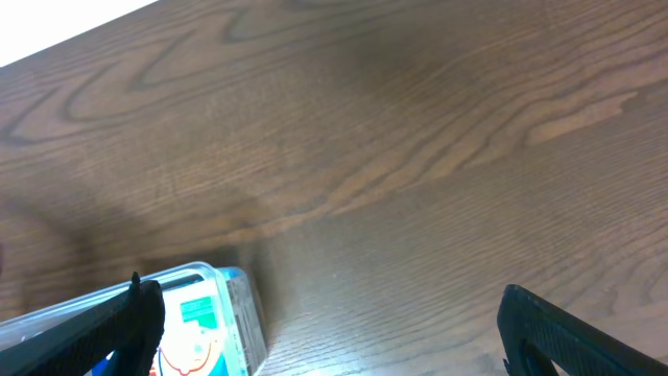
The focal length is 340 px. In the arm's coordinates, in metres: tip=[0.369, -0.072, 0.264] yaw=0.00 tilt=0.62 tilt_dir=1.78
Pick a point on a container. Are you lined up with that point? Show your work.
Container: pixel (212, 344)
Where the gripper would land if lowered straight down: (370, 264)
Offset right in the picture ≈ -0.152 m
Offset up in the picture ≈ -0.076 m
Picture right, in the arm's axes = (cos(yaw), sin(yaw)) = (cos(0.00), sin(0.00)) = (1.000, 0.000)
Picture up, in the arm's axes = (-sin(yaw), cos(yaw)) = (0.000, 1.000)
Move = offset right × picture right + offset up × picture up = -0.152 × (1.000, 0.000) + (-0.076) × (0.000, 1.000) = (-0.152, -0.076) m
Target = tip + move = (0.369, -0.072) + (-0.152, -0.076) = (0.217, -0.148) m
Distance to move = √((-0.152)² + (-0.076)²) = 0.170 m
Lined up (within 0.02 m)? 0.170 ≥ 0.02, so no
